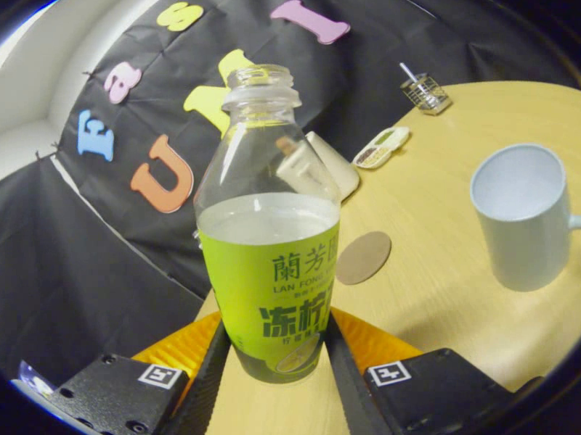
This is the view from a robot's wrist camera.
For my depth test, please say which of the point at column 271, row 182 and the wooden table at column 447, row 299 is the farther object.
wooden table at column 447, row 299
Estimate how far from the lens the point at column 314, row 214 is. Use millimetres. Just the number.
84
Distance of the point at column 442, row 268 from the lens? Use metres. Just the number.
0.203
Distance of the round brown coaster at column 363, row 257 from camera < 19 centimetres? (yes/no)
no
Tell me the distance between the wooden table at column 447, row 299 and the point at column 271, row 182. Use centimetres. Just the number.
20.5
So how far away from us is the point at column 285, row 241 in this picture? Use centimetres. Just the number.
7.9
